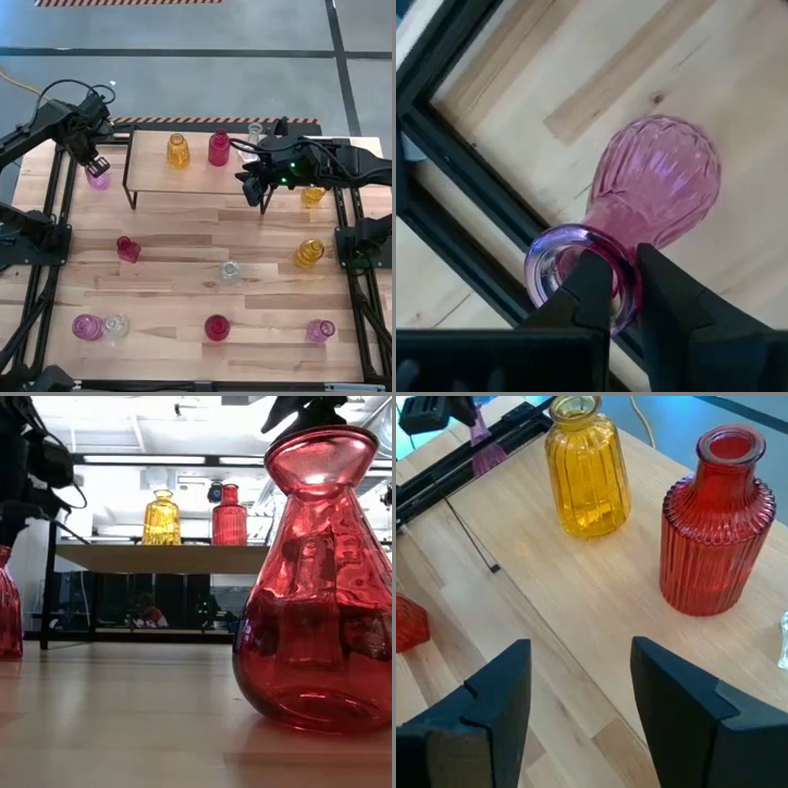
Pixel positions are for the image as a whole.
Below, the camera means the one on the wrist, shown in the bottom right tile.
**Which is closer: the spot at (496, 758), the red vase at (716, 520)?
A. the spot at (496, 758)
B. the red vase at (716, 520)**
A. the spot at (496, 758)

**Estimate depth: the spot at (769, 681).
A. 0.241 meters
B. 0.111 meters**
A. 0.241 meters

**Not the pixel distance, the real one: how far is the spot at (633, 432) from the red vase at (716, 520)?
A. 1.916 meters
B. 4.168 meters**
A. 1.916 meters

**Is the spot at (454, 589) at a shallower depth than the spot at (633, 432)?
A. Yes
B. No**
A. Yes

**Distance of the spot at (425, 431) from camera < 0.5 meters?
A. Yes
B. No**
A. Yes

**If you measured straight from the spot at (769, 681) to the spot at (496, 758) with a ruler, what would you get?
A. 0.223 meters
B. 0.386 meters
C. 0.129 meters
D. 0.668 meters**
A. 0.223 meters

